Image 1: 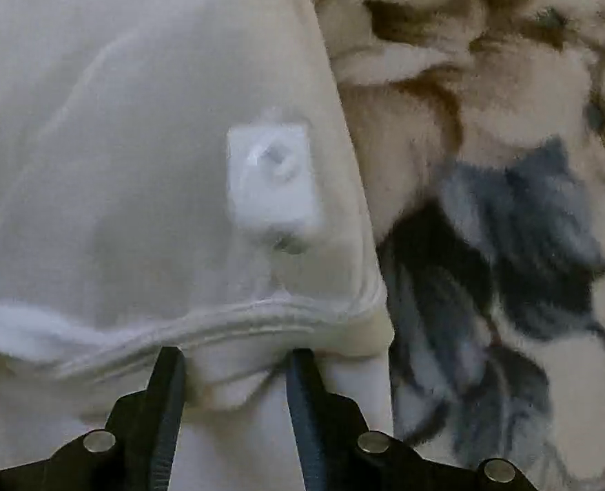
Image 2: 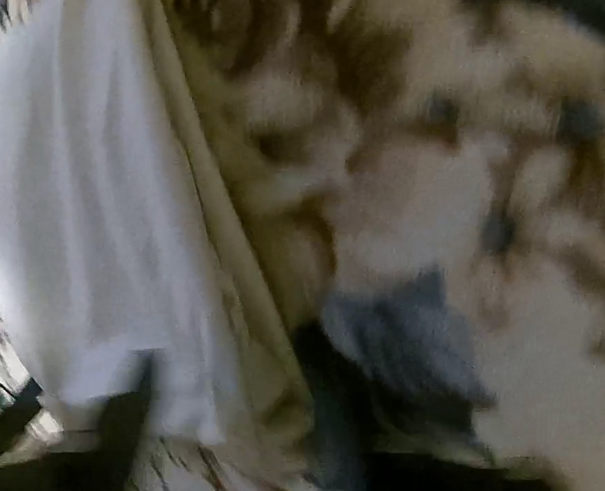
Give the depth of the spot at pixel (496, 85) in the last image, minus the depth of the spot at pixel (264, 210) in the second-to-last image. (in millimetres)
-22 mm
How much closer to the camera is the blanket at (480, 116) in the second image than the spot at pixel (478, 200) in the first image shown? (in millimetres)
23 mm
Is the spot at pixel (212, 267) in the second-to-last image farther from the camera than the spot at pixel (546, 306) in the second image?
yes
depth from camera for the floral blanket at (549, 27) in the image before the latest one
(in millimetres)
102 mm
